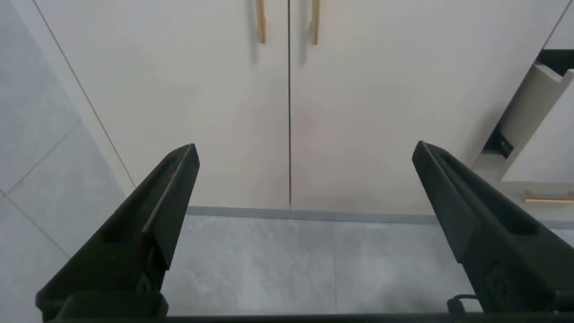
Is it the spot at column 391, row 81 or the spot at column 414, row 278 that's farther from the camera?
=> spot at column 414, row 278
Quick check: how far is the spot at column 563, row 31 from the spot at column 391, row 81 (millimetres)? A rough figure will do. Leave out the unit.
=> 256
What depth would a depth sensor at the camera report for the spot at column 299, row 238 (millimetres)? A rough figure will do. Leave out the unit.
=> 855
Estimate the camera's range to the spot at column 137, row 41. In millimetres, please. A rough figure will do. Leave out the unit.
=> 468
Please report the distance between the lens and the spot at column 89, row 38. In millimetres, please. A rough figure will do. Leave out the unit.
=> 467
